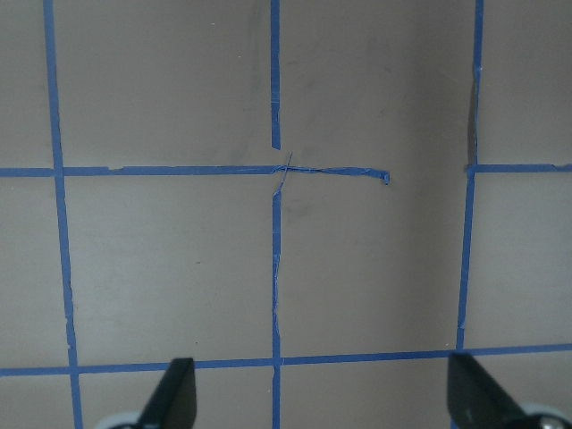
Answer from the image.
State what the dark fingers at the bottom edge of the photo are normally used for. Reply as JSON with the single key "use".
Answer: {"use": "gripping and picking up objects"}
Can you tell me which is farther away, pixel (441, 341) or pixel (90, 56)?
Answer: Pixel (441, 341)
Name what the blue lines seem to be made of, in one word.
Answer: Tape
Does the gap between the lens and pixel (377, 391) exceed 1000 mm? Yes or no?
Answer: No
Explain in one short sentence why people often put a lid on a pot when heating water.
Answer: A lid traps heat and steam, so the water boils sooner.
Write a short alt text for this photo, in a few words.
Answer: Blue tape grid on a grey surface
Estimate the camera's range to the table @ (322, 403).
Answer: Around 528 mm
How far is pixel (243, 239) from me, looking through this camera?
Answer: Around 492 mm
